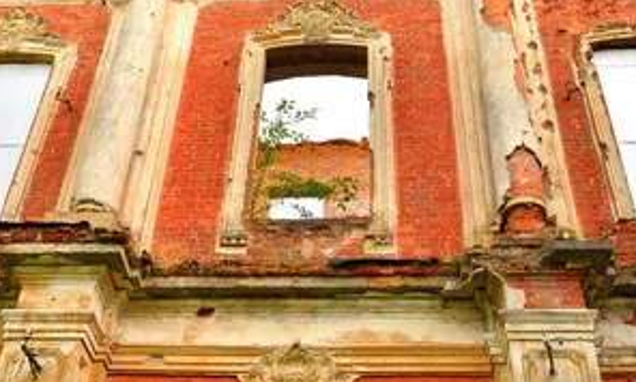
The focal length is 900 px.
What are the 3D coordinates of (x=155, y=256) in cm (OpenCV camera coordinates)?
(-134, 54, 750)

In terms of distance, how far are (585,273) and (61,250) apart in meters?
3.78

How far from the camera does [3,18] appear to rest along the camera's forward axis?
9.79 meters

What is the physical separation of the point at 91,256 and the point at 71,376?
88cm

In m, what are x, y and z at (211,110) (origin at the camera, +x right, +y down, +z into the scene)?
(-1.02, -0.78, 8.66)

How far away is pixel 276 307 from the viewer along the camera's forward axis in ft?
22.7

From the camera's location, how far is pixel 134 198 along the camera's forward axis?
7.71m

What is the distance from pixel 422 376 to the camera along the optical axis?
6.56 metres

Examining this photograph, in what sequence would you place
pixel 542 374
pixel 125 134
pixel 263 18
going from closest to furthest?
pixel 542 374 → pixel 125 134 → pixel 263 18

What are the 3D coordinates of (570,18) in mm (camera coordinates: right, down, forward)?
(2631, -1803, 9307)

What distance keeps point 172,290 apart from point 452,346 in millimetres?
2139

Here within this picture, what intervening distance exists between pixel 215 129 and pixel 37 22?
271 centimetres

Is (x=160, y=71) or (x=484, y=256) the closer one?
(x=484, y=256)

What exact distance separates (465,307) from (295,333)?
4.20ft

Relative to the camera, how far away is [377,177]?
7.95 meters

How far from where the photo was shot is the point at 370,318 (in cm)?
683

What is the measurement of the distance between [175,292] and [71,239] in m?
0.87

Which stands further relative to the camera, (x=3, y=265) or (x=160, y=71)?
(x=160, y=71)

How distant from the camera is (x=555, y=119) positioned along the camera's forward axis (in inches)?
327

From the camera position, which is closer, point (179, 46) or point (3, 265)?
point (3, 265)

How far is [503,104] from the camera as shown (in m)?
7.87

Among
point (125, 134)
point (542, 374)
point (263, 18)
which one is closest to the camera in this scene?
point (542, 374)

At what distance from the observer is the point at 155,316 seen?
22.9 feet
